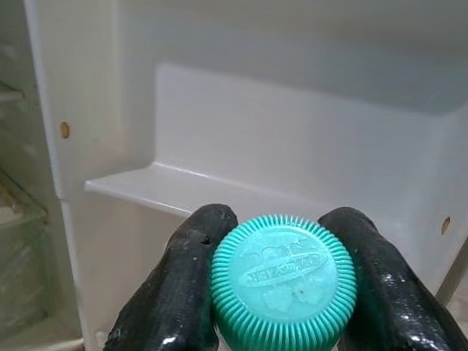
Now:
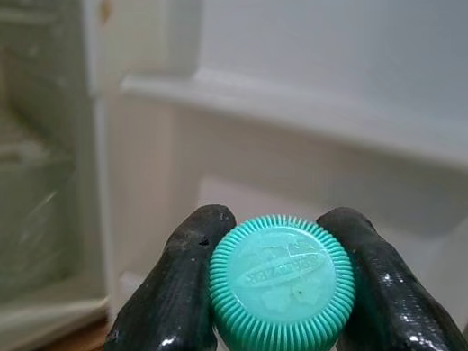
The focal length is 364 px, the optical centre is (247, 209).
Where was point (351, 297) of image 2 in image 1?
on the gripper
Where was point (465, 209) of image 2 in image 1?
hidden
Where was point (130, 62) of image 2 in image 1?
[90, 168]
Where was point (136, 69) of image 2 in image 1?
[97, 173]
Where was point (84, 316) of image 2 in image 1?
out of view
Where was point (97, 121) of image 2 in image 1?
[64, 218]
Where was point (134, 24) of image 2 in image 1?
[92, 136]
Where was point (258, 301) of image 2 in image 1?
moved
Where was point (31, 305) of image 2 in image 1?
[14, 350]
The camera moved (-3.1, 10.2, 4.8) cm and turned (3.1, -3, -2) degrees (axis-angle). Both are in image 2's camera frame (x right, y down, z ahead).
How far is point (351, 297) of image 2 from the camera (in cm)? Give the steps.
Same point in image 1: it moves with the camera, so can't triangulate
Depth by eye ≈ 7.2 cm
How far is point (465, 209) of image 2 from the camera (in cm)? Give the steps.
Same point in image 1: hidden, so can't triangulate
Depth by eye ≈ 27.7 cm
